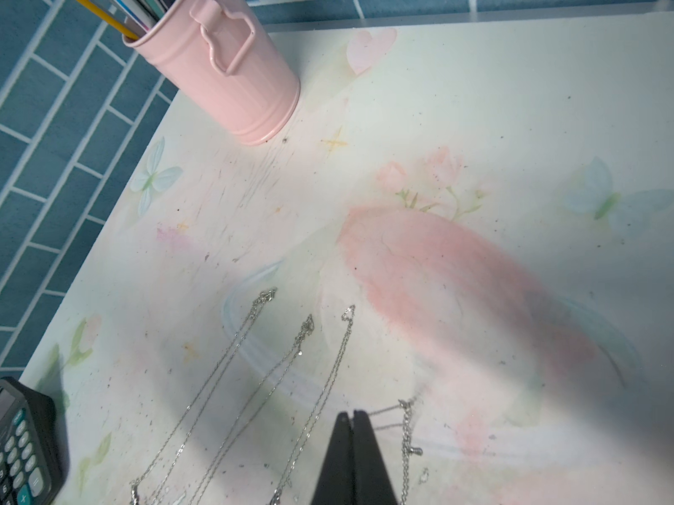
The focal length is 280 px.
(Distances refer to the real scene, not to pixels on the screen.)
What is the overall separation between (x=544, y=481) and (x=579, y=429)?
29mm

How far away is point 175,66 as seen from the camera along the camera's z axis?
0.754ft

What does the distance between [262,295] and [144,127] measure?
1.349 ft

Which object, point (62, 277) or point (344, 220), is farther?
point (62, 277)

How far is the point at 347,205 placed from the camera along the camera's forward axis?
9.11 inches

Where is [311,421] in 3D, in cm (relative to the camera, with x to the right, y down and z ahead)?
(-1.7, 10.7, 18.9)

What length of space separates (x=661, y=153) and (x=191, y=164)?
417 millimetres

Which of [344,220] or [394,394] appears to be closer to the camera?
[394,394]

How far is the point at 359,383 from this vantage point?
18.2cm

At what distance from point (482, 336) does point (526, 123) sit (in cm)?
13.3

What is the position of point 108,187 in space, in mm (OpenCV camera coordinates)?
(-365, -97, 469)

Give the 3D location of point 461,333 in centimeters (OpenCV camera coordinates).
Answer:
(7.4, 4.5, 16.4)

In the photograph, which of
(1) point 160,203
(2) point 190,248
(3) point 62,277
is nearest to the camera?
(2) point 190,248

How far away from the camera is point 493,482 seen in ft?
0.45

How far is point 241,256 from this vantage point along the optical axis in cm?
27.1

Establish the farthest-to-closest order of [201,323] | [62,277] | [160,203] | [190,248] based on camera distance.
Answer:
[62,277], [160,203], [190,248], [201,323]

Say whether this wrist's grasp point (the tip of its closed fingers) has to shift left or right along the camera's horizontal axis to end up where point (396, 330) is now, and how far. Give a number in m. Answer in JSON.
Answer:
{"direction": "right", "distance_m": 0.035}

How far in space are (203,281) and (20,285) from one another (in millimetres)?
359

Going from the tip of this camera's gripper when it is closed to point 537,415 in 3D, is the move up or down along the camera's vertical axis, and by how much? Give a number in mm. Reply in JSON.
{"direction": "down", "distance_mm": 23}

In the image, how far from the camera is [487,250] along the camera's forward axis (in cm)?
17.2

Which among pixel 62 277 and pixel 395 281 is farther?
pixel 62 277

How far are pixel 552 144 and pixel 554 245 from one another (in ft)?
0.20

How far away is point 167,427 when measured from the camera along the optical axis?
9.78 inches

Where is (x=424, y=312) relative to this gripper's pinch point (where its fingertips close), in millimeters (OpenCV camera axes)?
(52, -18, 84)

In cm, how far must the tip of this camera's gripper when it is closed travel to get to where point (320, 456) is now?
11.1

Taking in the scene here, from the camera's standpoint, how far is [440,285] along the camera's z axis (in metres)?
0.18

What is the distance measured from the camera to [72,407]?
0.33 m
